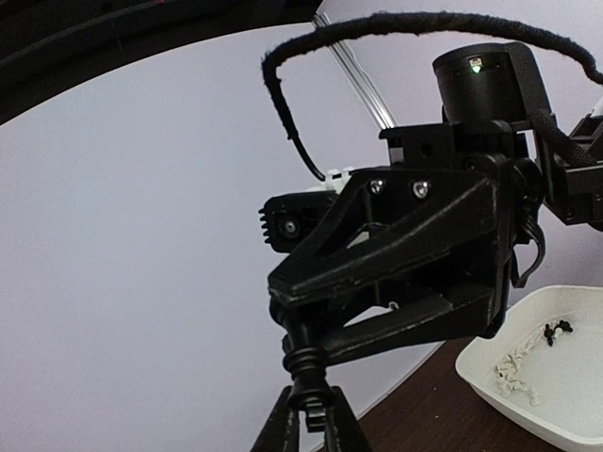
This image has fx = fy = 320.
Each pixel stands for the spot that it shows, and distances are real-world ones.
What distance is there between the point at 112,217 and the point at 534,247?
The distance is about 88.1 centimeters.

how about the point at 181,375, is it farther than 130 centimeters from the camera
no

Determine whether the point at 112,217 is located at a distance greater than 37 centimeters from the camera.
yes

quick check: the point at 401,114 or the point at 534,247 closer to cam?
That's the point at 534,247.

Measure the point at 181,375 to the point at 468,195, straight line.
My estimate is 58.6 centimeters.

does the point at 468,195 sit further than 20 centimeters away from the lens
no

